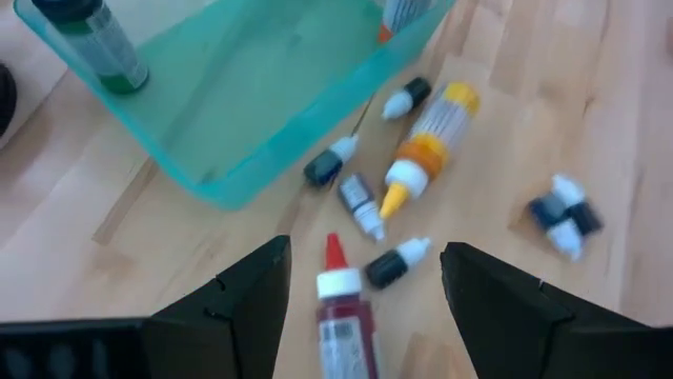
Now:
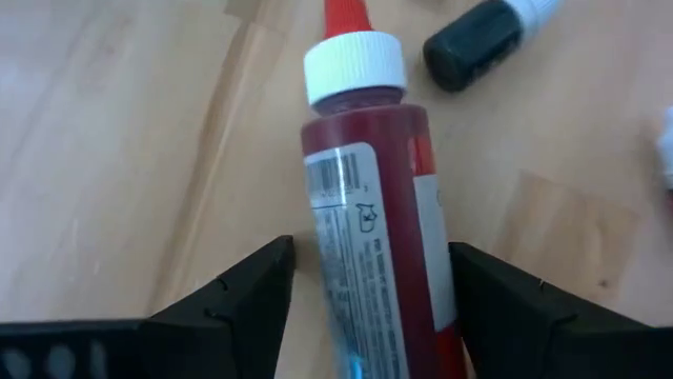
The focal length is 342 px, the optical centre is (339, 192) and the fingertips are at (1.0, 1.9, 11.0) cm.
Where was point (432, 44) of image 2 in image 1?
[371, 269]
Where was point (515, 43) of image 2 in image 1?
[405, 271]
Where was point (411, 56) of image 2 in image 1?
[362, 274]
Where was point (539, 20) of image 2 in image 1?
[415, 262]
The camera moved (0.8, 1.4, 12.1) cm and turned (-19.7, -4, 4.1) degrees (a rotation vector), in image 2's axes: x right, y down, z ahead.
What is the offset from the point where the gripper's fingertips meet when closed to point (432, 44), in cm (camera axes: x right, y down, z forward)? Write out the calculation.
In image 1: (371, 269)
Lens distortion: small
Corrected for the turn = (371, 269) rotated by (19.7, 4, -4.1) degrees = (396, 147)
Parallax in y = 147 − 44 = 103 px
Pixels from centre = 147 − 192 = -45 px
Depth = (focal length × move down − pixels from centre × move ahead) / parallax = (342 × 1.4 − (-45) × 12.1) / 103 = (478.8 − (-544.5)) / 103 = 1023.3 / 103 = 9.9 cm
Right of the camera = (x − centre x) × depth / focal length = (432 − 339) × 9.9 / 342 = 2.7 cm
Down from the camera = (y − centre y) × depth / focal length = (44 − 192) × 9.9 / 342 = -4.3 cm
From the fingertips = (right, down, depth) − fingertips = (2.7, -4.3, 9.9) − (1.0, 1.9, 11.0) = (1.7, -6.2, -1.1) cm
Between the fingers? no
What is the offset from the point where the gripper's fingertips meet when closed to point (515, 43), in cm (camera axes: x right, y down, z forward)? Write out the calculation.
In image 1: (405, 271)
Lens distortion: small
Corrected for the turn = (405, 271) rotated by (19.7, 4, -4.1) degrees = (430, 146)
Parallax in y = 146 − 43 = 103 px
Pixels from centre = 146 − 192 = -46 px
Depth = (focal length × move down − pixels from centre × move ahead) / parallax = (342 × 1.4 − (-46) × 12.1) / 103 = (478.8 − (-556.6)) / 103 = 1035.4 / 103 = 10.1 cm
Right of the camera = (x − centre x) × depth / focal length = (515 − 339) × 10.1 / 342 = 5.2 cm
Down from the camera = (y − centre y) × depth / focal length = (43 − 192) × 10.1 / 342 = -4.4 cm
From the fingertips = (right, down, depth) − fingertips = (5.2, -4.4, 10.1) − (1.0, 1.9, 11.0) = (4.2, -6.3, -0.9) cm
Between the fingers? no
